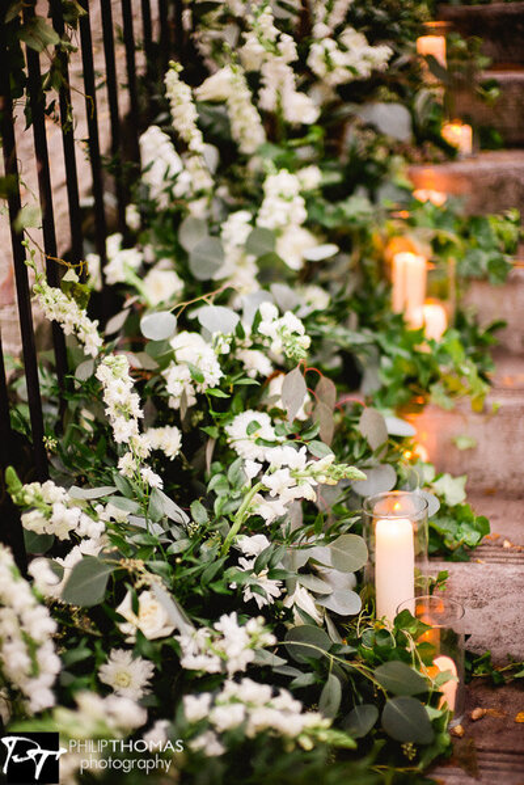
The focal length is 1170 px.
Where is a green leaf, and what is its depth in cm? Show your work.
Pixel: (408, 721)
Edges: (385, 704), (431, 741)
Apparent size = √((431 - 385)² + (741 - 704)²) = 59 px
Physical size ≈ 7.6 cm
Depth = focal length · physical size / apparent size = 1170 · 7.6 / 59 = 150.7 cm
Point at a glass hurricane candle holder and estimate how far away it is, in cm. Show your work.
Pixel: (396, 549)
Edges: (392, 621), (397, 490)
Apparent size = √((397 - 392)² + (621 - 490)²) = 131 px
Physical size ≈ 19.4 cm
Depth = focal length · physical size / apparent size = 1170 · 19.4 / 131 = 173.3 cm
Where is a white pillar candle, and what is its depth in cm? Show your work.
Pixel: (393, 565)
Edges: (392, 620), (394, 518)
Apparent size = √((394 - 392)² + (620 - 518)²) = 102 px
Physical size ≈ 15.1 cm
Depth = focal length · physical size / apparent size = 1170 · 15.1 / 102 = 173.2 cm
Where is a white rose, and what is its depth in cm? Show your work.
Pixel: (144, 617)
Edges: (118, 606), (172, 631)
Apparent size = √((172 - 118)² + (631 - 606)²) = 60 px
Physical size ≈ 7.4 cm
Depth = focal length · physical size / apparent size = 1170 · 7.4 / 60 = 144.3 cm
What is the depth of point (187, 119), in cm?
200.6
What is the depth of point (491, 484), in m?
2.224
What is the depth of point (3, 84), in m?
1.558
